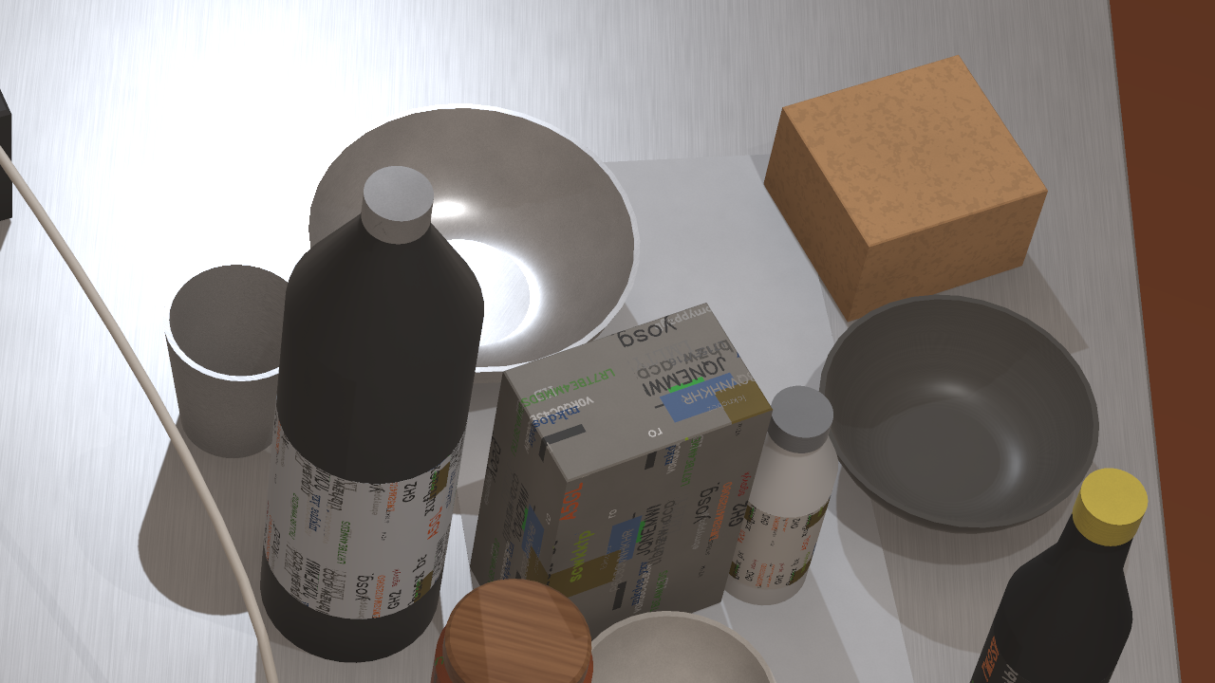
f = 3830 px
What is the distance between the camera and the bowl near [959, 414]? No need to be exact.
approx. 6 ft
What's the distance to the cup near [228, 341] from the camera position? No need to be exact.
approx. 6 ft
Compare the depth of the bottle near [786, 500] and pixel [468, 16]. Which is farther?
pixel [468, 16]
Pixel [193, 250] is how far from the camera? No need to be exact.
approx. 7 ft
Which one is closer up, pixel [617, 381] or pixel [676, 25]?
pixel [617, 381]
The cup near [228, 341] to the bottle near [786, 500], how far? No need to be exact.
approx. 1 ft
